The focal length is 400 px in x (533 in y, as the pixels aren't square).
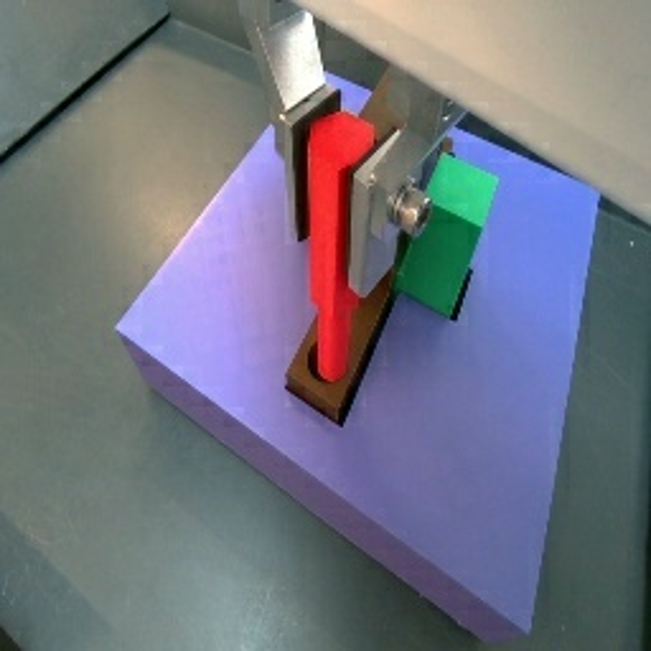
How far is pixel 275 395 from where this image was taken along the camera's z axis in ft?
0.671

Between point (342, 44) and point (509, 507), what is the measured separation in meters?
0.341

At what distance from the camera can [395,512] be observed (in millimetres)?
181

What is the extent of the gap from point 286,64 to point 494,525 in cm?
16.7

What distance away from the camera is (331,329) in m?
0.175

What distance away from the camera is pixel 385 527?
0.178 m

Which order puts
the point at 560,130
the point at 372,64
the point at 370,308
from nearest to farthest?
the point at 560,130
the point at 370,308
the point at 372,64

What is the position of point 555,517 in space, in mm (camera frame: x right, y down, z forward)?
(141, 86, 233)

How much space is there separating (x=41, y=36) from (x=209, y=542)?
399 mm

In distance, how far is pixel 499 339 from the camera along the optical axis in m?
0.221

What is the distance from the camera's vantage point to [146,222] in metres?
0.327

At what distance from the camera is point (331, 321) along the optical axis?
0.171 metres

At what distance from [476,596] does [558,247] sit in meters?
0.171

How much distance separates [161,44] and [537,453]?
473 mm

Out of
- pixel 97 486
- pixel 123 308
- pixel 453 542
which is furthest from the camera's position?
pixel 123 308

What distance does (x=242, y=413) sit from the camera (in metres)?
0.200

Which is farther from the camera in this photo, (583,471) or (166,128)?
(166,128)

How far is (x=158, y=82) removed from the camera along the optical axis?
1.351 feet

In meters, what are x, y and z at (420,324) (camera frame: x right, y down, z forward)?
(0.058, 0.000, 0.225)

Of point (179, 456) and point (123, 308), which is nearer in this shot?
point (179, 456)

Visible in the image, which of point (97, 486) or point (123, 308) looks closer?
point (97, 486)

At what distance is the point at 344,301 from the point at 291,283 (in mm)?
75

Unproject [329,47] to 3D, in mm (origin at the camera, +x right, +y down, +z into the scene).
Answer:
(11, -208, 393)
